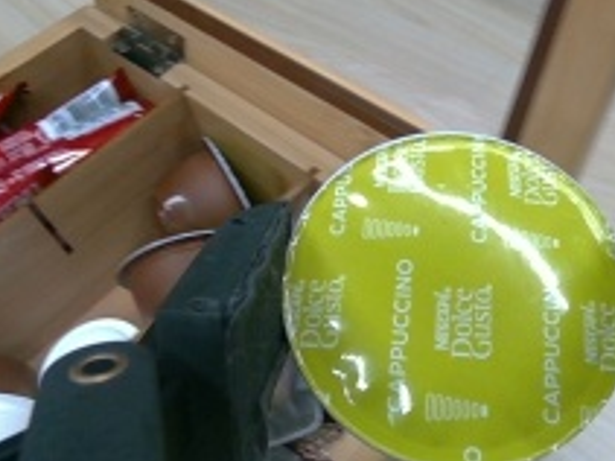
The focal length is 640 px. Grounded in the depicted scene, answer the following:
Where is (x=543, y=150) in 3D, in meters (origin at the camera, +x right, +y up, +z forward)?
(0.066, 0.022, 0.169)

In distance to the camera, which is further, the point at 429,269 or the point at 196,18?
the point at 196,18

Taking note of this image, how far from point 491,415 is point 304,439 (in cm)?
13.1

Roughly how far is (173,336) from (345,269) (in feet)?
0.086

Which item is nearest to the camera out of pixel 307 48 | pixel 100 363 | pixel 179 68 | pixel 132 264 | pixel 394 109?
pixel 100 363

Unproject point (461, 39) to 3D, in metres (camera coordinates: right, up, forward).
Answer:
(0.091, 0.112, 0.359)

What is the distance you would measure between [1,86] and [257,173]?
114 mm

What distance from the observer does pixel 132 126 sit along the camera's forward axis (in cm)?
24.7

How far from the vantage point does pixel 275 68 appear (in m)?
0.234

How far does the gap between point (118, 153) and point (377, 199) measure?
180 mm

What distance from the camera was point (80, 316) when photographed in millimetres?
280

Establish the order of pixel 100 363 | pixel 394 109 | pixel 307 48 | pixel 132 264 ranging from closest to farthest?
pixel 100 363 < pixel 394 109 < pixel 132 264 < pixel 307 48

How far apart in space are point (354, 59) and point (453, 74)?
0.058 metres

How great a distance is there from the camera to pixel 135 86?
283 mm

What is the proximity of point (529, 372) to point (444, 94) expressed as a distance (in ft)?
0.910

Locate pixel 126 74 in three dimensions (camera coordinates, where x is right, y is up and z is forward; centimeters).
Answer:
(-7.6, 6.7, 28.3)

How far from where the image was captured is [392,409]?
0.265 feet

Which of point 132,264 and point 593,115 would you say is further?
point 132,264

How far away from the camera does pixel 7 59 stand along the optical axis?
0.919 ft

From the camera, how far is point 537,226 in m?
0.082

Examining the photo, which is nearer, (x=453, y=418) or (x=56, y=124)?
(x=453, y=418)

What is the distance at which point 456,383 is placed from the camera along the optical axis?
0.079 m

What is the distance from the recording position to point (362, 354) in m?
0.083
